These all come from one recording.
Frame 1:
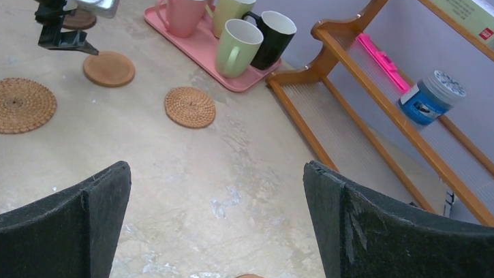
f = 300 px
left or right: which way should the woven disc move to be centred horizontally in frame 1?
right

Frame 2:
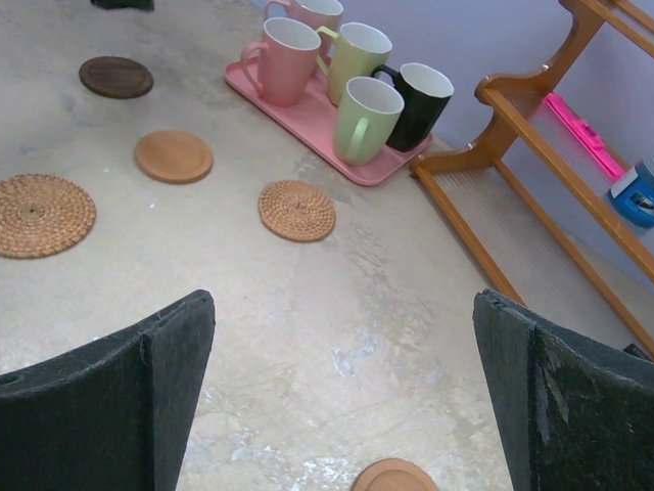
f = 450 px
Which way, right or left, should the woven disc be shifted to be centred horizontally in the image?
right

